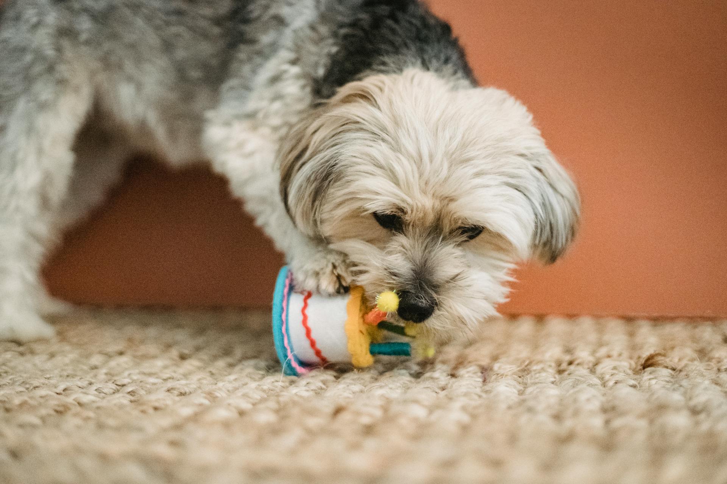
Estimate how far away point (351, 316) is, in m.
0.775
